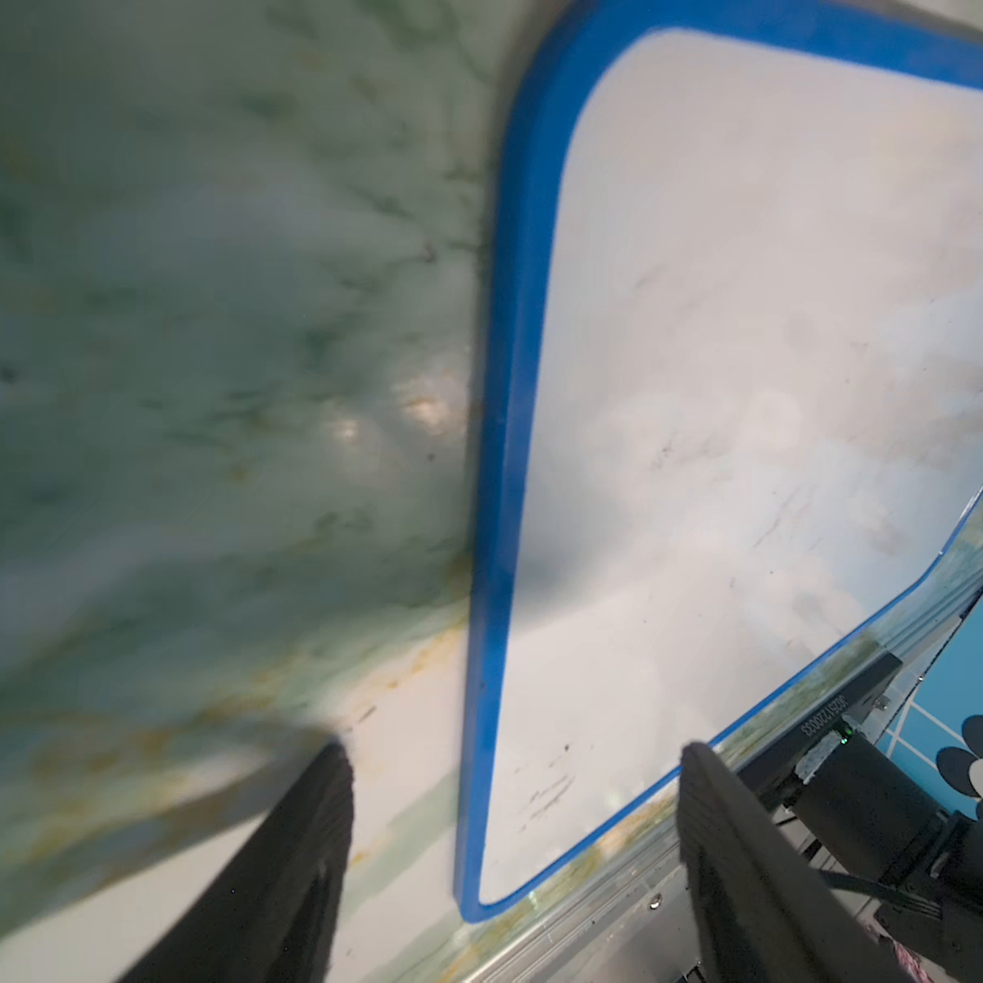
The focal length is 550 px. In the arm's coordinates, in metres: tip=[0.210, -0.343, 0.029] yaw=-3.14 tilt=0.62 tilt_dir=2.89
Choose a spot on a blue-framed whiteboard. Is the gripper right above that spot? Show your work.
Blue-framed whiteboard: pixel (823, 213)
Where the gripper would land: (456, 700)
Gap right in the picture: about 0.072 m
Gap up in the picture: about 0.074 m
Picture right, in the arm's axes = (cos(yaw), sin(yaw)) = (cos(-3.14), sin(-3.14)) = (-1.000, -0.002)
Picture up, in the arm's axes = (-sin(yaw), cos(yaw)) = (0.002, -1.000)
Move = gap right * picture right + gap up * picture up = 0.072 * (-1.000, -0.002) + 0.074 * (0.002, -1.000) = (-0.072, -0.074) m
Target = tip + move = (0.210, -0.343) + (-0.072, -0.074) = (0.138, -0.417) m
Distance to move = sqrt((-0.072)^2 + (-0.074)^2) = 0.103 m
Lined up (within 0.02 m)? 0.103 >= 0.02, so no
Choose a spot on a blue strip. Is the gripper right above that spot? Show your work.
Blue strip: pixel (517, 292)
Where the gripper would land: (456, 700)
Gap right in the picture: about 0.011 m
Gap up in the picture: about 0.073 m
Picture right, in the arm's axes = (cos(yaw), sin(yaw)) = (cos(-3.14), sin(-3.14)) = (-1.000, -0.002)
Picture up, in the arm's axes = (-sin(yaw), cos(yaw)) = (0.002, -1.000)
Move = gap right * picture right + gap up * picture up = 0.011 * (-1.000, -0.002) + 0.073 * (0.002, -1.000) = (-0.011, -0.073) m
Target = tip + move = (0.210, -0.343) + (-0.011, -0.073) = (0.199, -0.416) m
Distance to move = sqrt((-0.011)^2 + (-0.073)^2) = 0.074 m
Lined up (within 0.02 m)? 0.074 >= 0.02, so no
